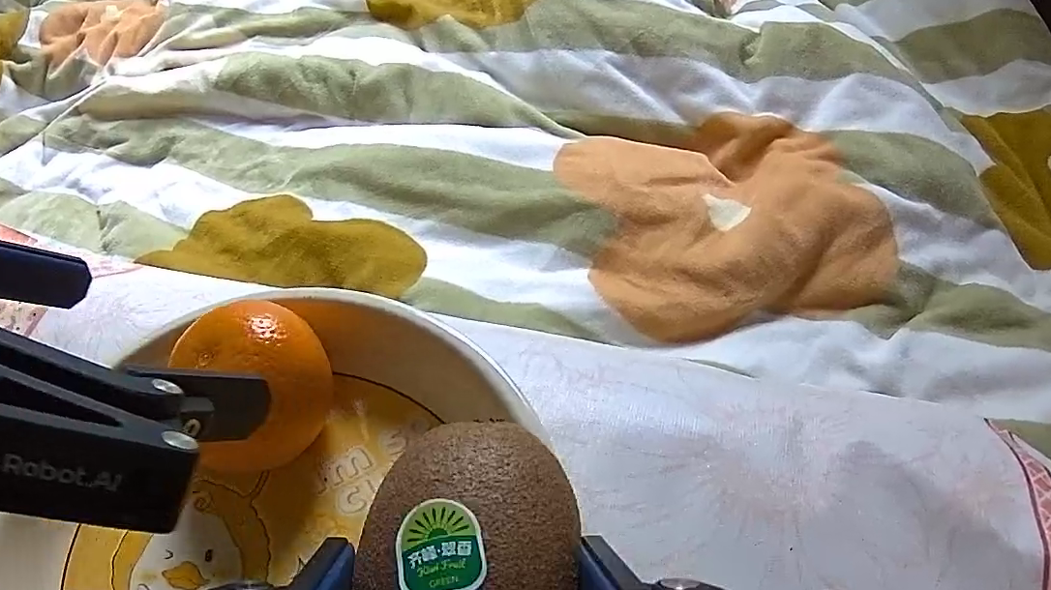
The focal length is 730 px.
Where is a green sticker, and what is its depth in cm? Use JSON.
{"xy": [439, 548], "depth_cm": 12.6}
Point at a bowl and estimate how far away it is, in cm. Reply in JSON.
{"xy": [407, 374], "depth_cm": 24.7}
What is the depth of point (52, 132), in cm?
81.8
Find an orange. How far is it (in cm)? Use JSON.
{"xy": [262, 339], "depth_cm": 22.4}
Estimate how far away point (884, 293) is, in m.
0.462
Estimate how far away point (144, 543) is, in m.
0.240
